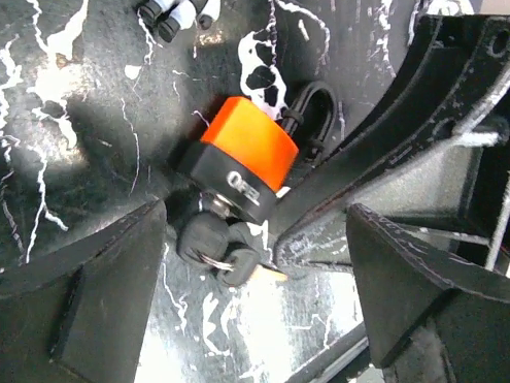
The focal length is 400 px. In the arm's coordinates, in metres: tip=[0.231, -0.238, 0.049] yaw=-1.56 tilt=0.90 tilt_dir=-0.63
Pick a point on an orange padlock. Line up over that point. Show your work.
Orange padlock: at (244, 162)
Where the gripper would land: (229, 200)
Error right in the picture ≈ 0.009 m
Error up in the picture ≈ 0.014 m
Picture right, in the arm's axes = (cos(yaw), sin(yaw)) = (cos(-1.56), sin(-1.56)) = (0.011, -1.000)
Picture up, in the arm's axes = (-sin(yaw), cos(yaw)) = (1.000, 0.011)
Move = error right · picture right + error up · picture up = 0.009 · (0.011, -1.000) + 0.014 · (1.000, 0.011) = (0.014, -0.009) m
Goal = tip + move = (0.231, -0.238) + (0.014, -0.009) = (0.245, -0.247) m
Length of the move = √(0.014² + (-0.009)²) = 0.017 m
Already lined up (within 0.02 m)? 0.017 < 0.02, so yes
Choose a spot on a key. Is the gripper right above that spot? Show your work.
Key: at (221, 248)
Where the gripper would land: (229, 200)
Error right in the picture ≈ 0.001 m
Error up in the picture ≈ -0.024 m
Picture right, in the arm's axes = (cos(yaw), sin(yaw)) = (cos(-1.56), sin(-1.56)) = (0.011, -1.000)
Picture up, in the arm's axes = (-sin(yaw), cos(yaw)) = (1.000, 0.011)
Move = error right · picture right + error up · picture up = 0.001 · (0.011, -1.000) + (-0.024) · (1.000, 0.011) = (-0.024, -0.001) m
Goal = tip + move = (0.231, -0.238) + (-0.024, -0.001) = (0.207, -0.239) m
Length of the move = √((-0.024)² + (-0.001)²) = 0.024 m
Lined up (within 0.02 m)? 0.024 ≥ 0.02, so no
